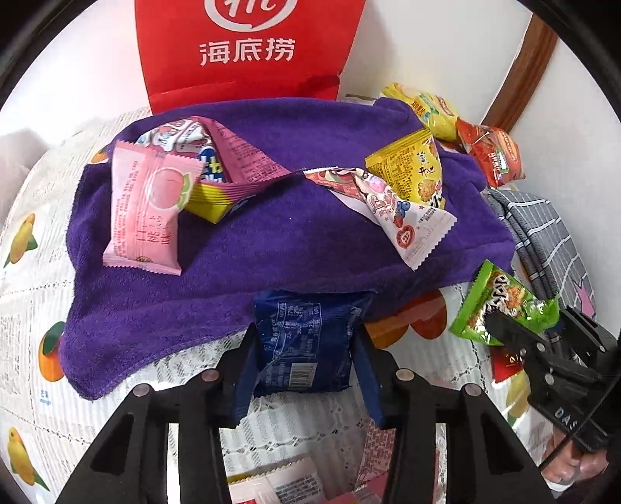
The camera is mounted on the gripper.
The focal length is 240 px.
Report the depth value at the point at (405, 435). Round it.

about 5 centimetres

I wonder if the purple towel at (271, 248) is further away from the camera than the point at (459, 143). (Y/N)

N

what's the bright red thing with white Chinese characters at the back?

Looks like a red paper bag

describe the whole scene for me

A black two-fingered gripper is around a dark blue packet above a table with a fruit-print cover. A purple towel is spread out with several colorful snack packets on and around it, and there's a red bag behind it. Another black gripper and part of a hand show at the right edge.

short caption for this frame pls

Gripper picking up a snack packet near a purple towel

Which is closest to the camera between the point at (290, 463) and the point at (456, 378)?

the point at (290, 463)

